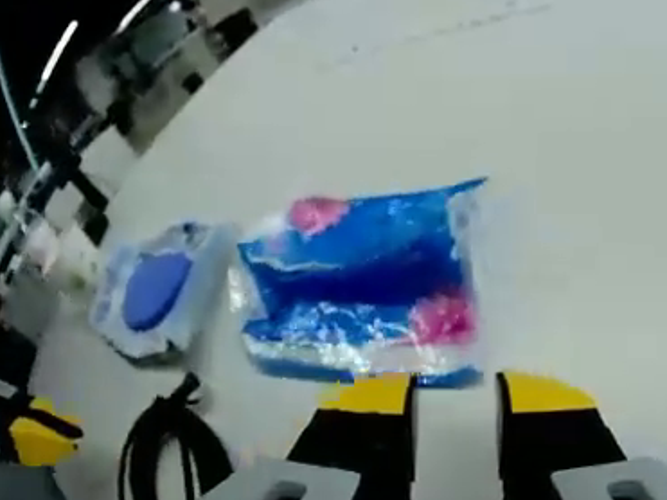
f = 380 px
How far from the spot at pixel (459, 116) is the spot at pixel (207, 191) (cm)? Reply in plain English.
The direct distance between the spot at pixel (207, 191) and the spot at pixel (459, 116) works out to 26.5 cm.
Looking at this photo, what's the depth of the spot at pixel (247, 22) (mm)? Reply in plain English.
The distance between the lens and the spot at pixel (247, 22) is 2927 mm.
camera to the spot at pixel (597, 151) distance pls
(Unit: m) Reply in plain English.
In camera coordinates, the spot at pixel (597, 151) has a depth of 0.159 m.
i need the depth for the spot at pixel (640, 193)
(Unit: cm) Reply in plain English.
The spot at pixel (640, 193) sits 13.2 cm from the camera.
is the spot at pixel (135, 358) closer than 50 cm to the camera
yes
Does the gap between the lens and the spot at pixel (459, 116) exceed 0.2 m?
yes
